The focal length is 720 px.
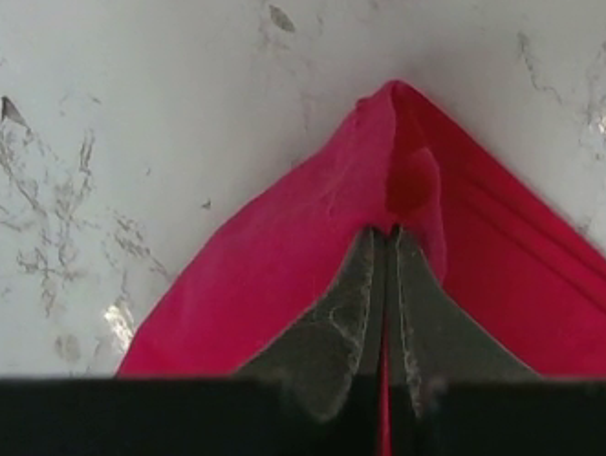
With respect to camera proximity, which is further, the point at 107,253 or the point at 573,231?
the point at 107,253

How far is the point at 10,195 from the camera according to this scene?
328mm

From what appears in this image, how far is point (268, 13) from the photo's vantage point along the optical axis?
27.1 centimetres

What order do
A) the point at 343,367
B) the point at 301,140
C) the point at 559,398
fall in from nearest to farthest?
the point at 559,398, the point at 343,367, the point at 301,140

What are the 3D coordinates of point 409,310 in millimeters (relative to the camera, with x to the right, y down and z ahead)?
(15, 11, 100)

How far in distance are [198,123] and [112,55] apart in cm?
4.6

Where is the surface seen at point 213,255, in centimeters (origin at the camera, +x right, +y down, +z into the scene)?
(-3.5, 1.0, 29.3)

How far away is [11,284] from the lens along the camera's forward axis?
0.339 metres

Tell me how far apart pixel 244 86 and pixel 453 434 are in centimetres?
25.7

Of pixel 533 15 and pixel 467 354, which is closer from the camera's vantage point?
pixel 467 354

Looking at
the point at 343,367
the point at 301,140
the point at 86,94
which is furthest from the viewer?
the point at 86,94

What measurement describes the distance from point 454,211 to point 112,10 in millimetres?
159

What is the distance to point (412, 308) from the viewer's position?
10.0 cm

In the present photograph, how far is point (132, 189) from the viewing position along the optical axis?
0.308m

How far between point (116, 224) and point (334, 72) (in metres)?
0.115

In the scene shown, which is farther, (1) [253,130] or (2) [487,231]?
(1) [253,130]

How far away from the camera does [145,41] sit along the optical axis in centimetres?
29.1

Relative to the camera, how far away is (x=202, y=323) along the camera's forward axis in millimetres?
300

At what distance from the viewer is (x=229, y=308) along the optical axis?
29.0 cm

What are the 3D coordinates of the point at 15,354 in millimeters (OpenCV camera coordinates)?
(-128, 55, 347)

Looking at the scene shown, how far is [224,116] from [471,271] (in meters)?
0.114

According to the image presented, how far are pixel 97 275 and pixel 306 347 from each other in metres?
0.250

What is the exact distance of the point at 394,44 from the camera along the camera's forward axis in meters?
0.259
